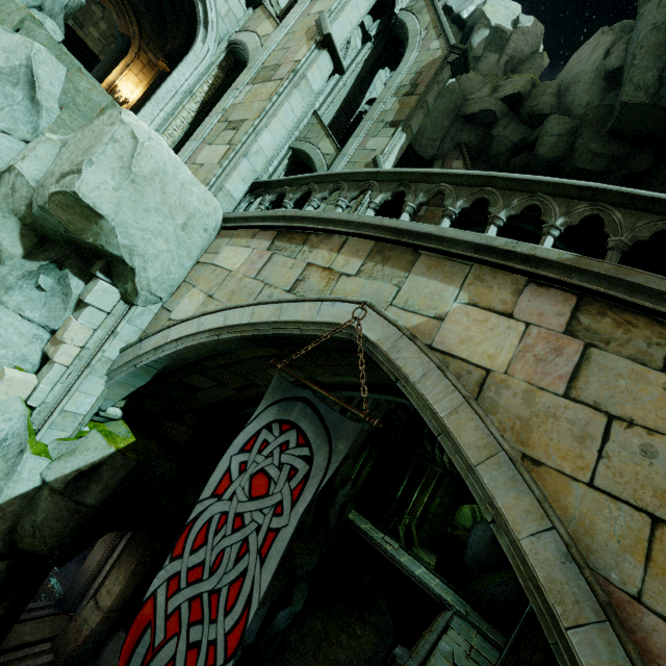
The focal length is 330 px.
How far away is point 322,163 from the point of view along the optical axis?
13.2 m

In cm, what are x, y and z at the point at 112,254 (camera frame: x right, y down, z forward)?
(-389, -139, 589)

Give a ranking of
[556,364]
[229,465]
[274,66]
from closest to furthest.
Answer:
1. [556,364]
2. [229,465]
3. [274,66]

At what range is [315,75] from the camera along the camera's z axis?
7988mm

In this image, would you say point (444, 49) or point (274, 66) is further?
point (444, 49)

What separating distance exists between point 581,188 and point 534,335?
7.09 feet

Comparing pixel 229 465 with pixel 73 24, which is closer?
pixel 229 465

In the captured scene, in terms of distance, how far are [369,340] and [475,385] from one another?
4.48 feet

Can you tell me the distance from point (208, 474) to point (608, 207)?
9375mm

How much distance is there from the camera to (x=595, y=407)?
10.0ft

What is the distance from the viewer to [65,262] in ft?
20.5

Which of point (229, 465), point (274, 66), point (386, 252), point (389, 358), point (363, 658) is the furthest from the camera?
point (363, 658)

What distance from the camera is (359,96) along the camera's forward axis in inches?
659

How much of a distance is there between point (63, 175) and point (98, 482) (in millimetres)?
5350

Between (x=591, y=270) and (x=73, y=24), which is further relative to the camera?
(x=73, y=24)

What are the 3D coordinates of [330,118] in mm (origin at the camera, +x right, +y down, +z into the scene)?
(-122, -10103, 15656)

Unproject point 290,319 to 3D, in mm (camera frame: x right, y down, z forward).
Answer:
(-636, -196, 5027)

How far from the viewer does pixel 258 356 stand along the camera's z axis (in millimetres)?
6730

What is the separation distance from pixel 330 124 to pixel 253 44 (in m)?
6.19

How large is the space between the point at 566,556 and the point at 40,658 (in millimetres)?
12264

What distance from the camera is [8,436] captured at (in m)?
5.91

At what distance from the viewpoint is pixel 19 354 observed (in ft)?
20.7

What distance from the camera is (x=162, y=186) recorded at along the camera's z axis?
5762mm
